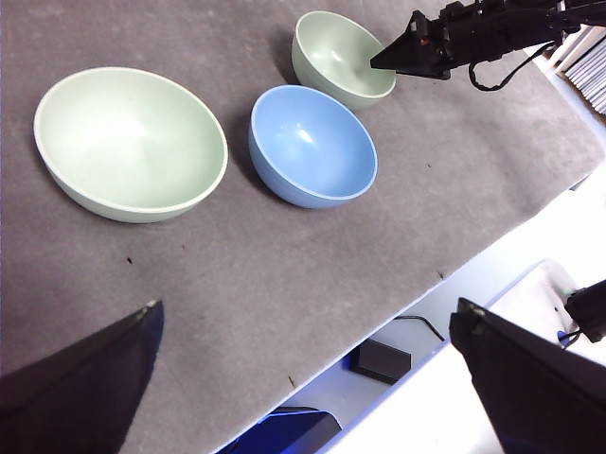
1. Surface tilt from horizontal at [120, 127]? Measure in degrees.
38 deg
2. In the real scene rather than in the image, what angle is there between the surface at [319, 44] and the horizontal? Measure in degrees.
53 deg
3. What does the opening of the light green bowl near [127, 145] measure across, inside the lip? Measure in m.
0.132m
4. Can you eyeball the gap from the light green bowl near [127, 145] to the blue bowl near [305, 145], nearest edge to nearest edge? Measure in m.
0.024m
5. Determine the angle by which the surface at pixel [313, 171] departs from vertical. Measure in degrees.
79 deg
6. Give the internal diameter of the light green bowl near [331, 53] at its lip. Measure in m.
0.133m
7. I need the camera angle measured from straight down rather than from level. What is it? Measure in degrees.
40 deg
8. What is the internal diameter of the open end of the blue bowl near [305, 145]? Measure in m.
0.134m
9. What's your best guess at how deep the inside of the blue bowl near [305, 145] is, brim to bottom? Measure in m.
0.052m
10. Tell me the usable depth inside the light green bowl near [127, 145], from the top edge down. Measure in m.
0.052m
